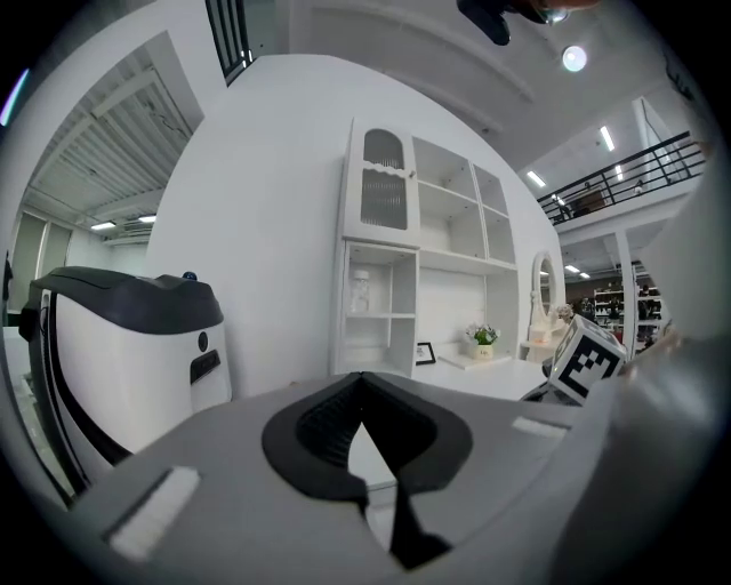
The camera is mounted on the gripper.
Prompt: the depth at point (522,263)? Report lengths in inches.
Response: Somewhere near 45.6 in.

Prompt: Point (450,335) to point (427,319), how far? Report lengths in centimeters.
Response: They're about 19.2 cm apart.

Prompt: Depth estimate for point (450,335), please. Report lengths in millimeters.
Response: Somewhere near 923 mm.

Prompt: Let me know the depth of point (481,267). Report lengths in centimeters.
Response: Looks like 82.0 cm.

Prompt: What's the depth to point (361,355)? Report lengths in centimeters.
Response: I'd estimate 78.0 cm.

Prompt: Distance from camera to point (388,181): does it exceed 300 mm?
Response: Yes.

